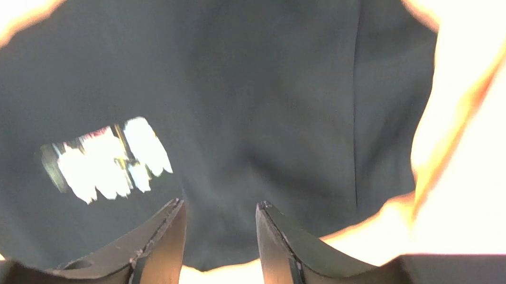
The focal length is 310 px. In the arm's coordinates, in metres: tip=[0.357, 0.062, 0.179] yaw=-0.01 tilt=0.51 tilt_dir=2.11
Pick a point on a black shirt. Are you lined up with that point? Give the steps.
Black shirt: at (262, 92)
Where the gripper would land: (269, 115)
Gap right in the image ≈ -0.007 m
Gap up in the image ≈ 0.021 m
Image right, in the arm's axes = (cos(yaw), sin(yaw)) = (cos(-0.01), sin(-0.01)) = (1.000, -0.010)
Image up, in the arm's axes = (-sin(yaw), cos(yaw)) = (0.010, 1.000)
Move = gap right × image right + gap up × image up = -0.007 × (1.000, -0.010) + 0.021 × (0.010, 1.000) = (-0.007, 0.021) m
New position = tip + move = (0.357, 0.062) + (-0.007, 0.021) = (0.350, 0.083) m
Length of the move = √((-0.007)² + 0.021²) = 0.022 m
Lined up (within 0.02 m)? 0.022 ≥ 0.02, so no
